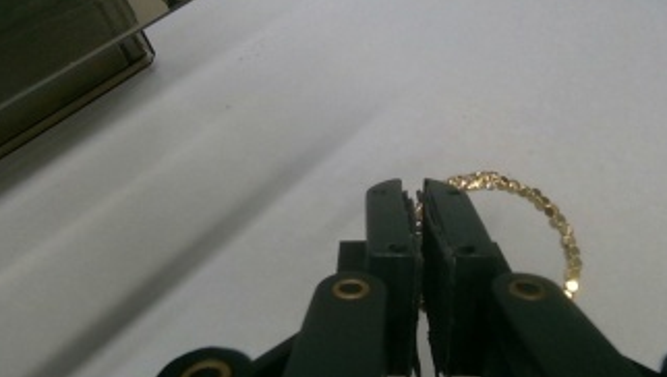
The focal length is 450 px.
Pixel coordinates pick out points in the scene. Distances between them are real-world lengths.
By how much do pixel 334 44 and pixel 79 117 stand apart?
101mm

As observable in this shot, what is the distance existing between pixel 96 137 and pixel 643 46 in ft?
0.738

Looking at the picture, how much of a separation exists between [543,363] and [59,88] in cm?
17.2

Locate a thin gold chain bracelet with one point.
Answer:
(541, 222)

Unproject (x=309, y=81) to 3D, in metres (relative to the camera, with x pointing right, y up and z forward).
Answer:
(-0.009, 0.042, 0.178)

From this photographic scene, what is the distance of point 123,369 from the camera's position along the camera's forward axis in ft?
0.425

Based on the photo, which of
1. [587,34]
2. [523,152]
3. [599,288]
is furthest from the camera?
[587,34]

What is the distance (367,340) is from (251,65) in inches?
5.72

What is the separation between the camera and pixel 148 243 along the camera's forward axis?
14.8 cm

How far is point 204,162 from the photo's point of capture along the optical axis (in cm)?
16.1

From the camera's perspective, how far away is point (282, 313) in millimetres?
136

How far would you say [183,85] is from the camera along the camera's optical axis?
0.584 feet

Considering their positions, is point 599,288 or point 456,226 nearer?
point 456,226

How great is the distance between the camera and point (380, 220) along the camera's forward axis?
90 millimetres

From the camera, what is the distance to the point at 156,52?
18.6 centimetres

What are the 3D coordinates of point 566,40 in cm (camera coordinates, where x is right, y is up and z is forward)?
(10.1, 6.4, 18.7)

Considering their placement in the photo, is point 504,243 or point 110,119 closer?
point 504,243

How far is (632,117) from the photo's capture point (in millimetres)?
168
